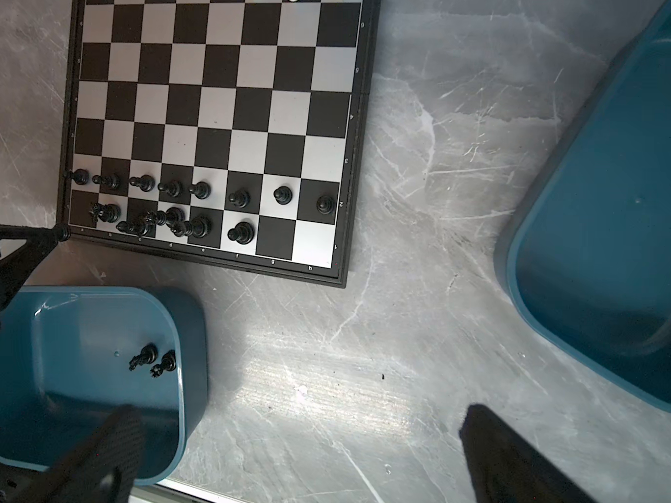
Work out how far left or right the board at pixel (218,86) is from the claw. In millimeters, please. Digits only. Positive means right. -74
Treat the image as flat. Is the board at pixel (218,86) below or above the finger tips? above
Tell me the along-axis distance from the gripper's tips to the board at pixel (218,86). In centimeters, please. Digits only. 27.7
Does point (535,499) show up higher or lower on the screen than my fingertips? lower
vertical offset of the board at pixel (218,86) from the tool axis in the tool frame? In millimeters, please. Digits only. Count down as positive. -63
